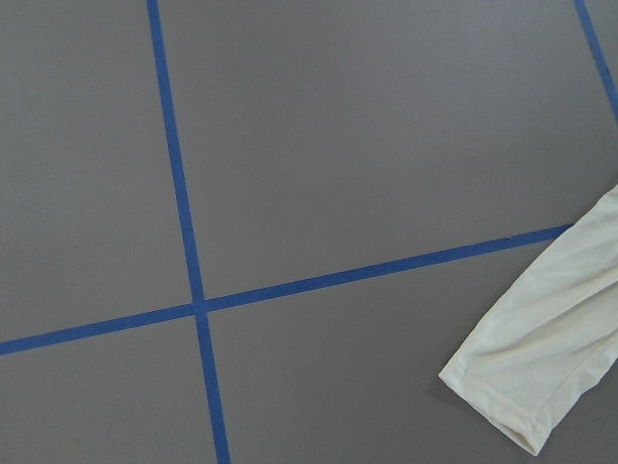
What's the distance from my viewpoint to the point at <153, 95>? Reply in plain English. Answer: Roughly 41.8 centimeters from the viewpoint.
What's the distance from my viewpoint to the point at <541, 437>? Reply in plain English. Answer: Roughly 36.2 centimeters from the viewpoint.
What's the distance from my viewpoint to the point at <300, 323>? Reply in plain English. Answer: Roughly 38.1 centimeters from the viewpoint.
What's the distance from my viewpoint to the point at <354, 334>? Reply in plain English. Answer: Roughly 38.0 centimeters from the viewpoint.
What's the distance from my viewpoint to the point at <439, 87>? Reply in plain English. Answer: Roughly 42.8 centimeters from the viewpoint.
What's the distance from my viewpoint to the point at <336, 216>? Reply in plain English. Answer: Roughly 40.0 centimeters from the viewpoint.
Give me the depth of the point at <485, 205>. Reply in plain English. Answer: The camera is 40.6 centimeters from the point at <485, 205>.
